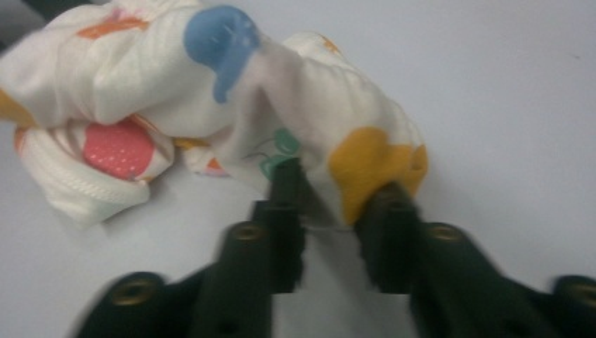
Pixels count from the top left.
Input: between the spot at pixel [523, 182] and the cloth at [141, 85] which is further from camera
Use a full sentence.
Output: Comparing the spot at pixel [523, 182] with the cloth at [141, 85], the object at greater depth is the spot at pixel [523, 182].
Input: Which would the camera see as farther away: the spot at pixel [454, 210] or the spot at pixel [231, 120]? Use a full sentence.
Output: From the camera's viewpoint, the farther of the spot at pixel [454, 210] and the spot at pixel [231, 120] is the spot at pixel [454, 210].
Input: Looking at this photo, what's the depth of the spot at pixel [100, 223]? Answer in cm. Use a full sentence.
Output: The spot at pixel [100, 223] lies at roughly 13.6 centimetres from the camera.
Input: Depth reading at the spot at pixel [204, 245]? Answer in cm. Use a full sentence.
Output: The spot at pixel [204, 245] appears at a camera distance of 12.7 centimetres.
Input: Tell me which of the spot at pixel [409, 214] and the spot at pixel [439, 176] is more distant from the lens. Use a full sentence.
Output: Between the spot at pixel [409, 214] and the spot at pixel [439, 176], the greater distance from the camera belongs to the spot at pixel [439, 176].
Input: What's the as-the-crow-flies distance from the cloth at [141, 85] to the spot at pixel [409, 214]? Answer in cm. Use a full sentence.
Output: In the real scene, the cloth at [141, 85] and the spot at pixel [409, 214] are separated by 9.2 centimetres, point to point.
